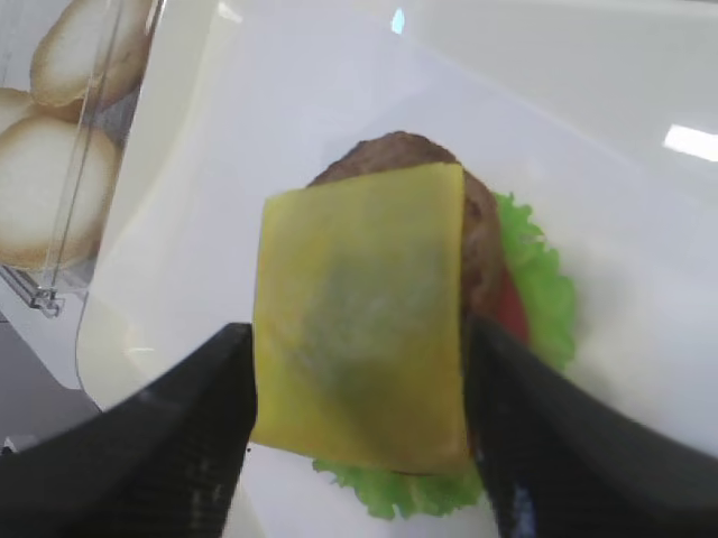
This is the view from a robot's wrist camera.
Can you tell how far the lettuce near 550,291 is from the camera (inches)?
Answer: 6.1 inches
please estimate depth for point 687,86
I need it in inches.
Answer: 6.2 inches
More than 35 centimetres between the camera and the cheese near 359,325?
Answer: no
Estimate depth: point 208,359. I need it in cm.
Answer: 9.8 centimetres
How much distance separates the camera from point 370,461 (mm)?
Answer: 160 millimetres
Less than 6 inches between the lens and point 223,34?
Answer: no
